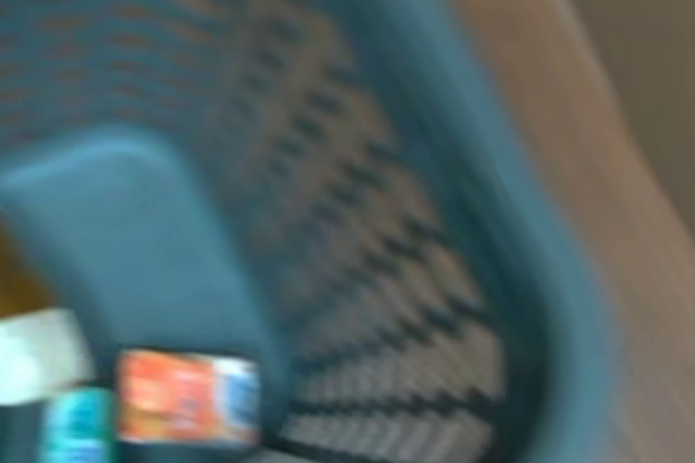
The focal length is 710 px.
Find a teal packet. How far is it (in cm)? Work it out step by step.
Pixel: (79, 446)
Endpoints: (42, 461), (114, 461)
Size in pixels = 114 − 42 = 72 px
True size ≈ 3.6 cm
Distance = focal length × true size / size in pixels = 710 × 3.6 / 72 = 35.5 cm
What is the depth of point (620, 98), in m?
0.636
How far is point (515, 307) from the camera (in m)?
0.245
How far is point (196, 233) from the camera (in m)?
0.453
